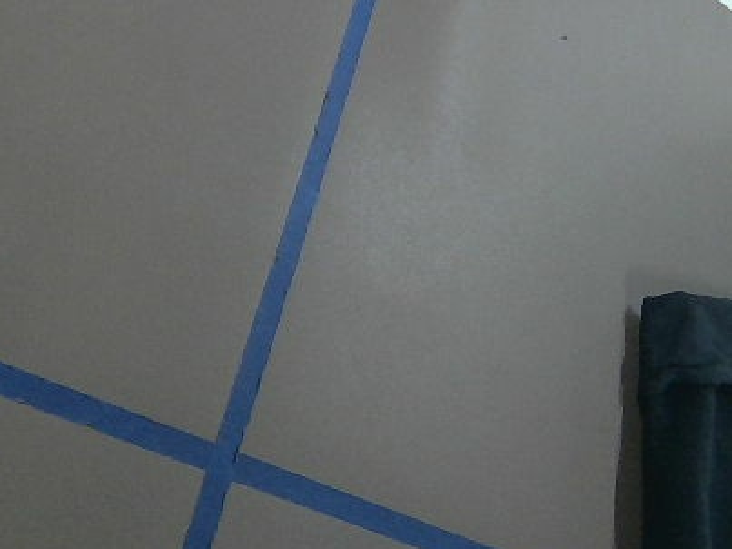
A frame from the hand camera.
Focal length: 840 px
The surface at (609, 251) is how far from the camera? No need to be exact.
44 cm
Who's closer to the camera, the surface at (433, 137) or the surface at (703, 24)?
the surface at (433, 137)
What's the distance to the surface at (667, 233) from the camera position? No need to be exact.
47 cm
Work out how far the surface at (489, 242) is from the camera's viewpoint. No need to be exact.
40 cm
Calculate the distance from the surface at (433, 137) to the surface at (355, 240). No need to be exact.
7 cm
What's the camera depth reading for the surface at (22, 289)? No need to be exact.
28 cm
